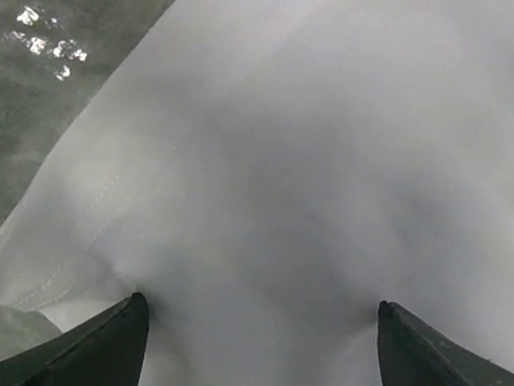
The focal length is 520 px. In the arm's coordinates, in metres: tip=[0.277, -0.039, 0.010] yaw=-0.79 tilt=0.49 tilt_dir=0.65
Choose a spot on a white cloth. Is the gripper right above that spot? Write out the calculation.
White cloth: at (438, 119)
Spot straight below the gripper: (260, 305)
Error right in the image ≈ 0.045 m
Error up in the image ≈ 0.054 m
Image right, in the arm's axes = (cos(yaw), sin(yaw)) = (cos(-0.79), sin(-0.79)) = (0.704, -0.710)
Image up, in the arm's axes = (-sin(yaw), cos(yaw)) = (0.710, 0.704)
Move = error right * image right + error up * image up = 0.045 * (0.704, -0.710) + 0.054 * (0.710, 0.704) = (0.070, 0.006) m
Goal = tip + move = (0.277, -0.039) + (0.070, 0.006) = (0.347, -0.033) m
Distance to move = sqrt(0.070^2 + 0.006^2) = 0.070 m
Lined up (within 0.02 m)? 0.070 >= 0.02, so no
